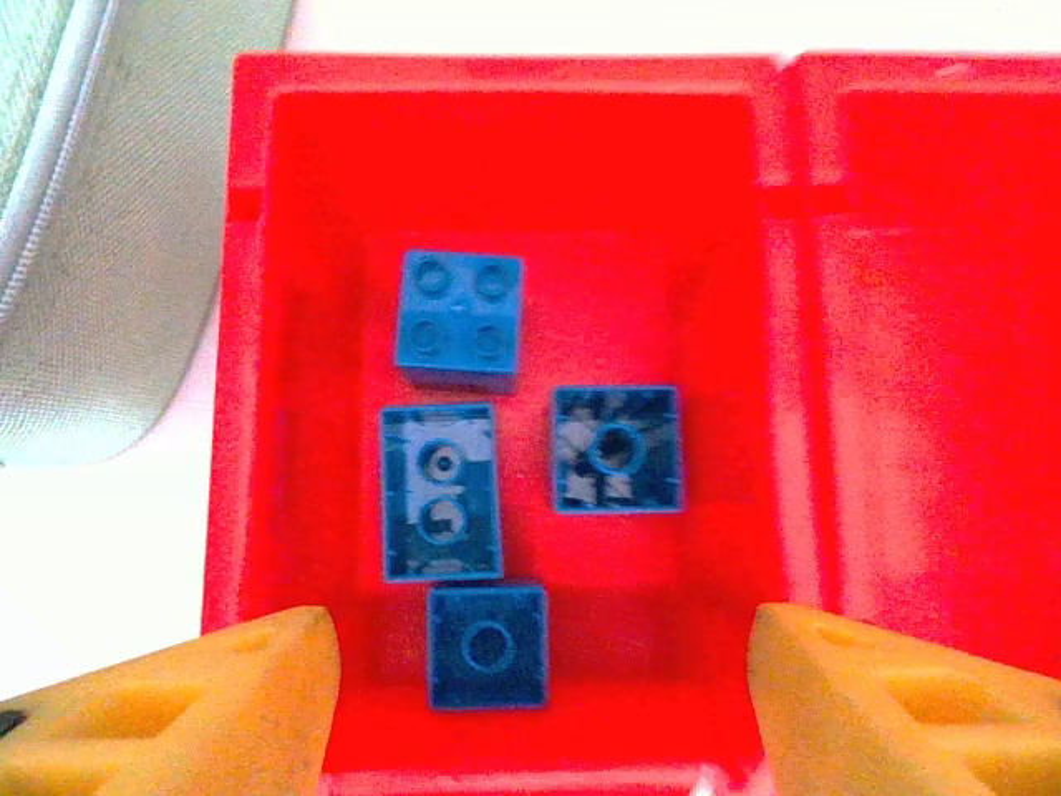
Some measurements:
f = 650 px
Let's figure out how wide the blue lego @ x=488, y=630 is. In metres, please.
0.031 m.
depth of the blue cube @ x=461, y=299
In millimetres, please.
170 mm.
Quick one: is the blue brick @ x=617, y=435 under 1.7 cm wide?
No.
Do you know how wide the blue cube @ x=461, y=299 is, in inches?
1.2 in.
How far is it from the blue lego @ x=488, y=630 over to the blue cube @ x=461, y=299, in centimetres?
8.8 cm.
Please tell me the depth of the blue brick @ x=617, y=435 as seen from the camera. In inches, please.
6.7 in.
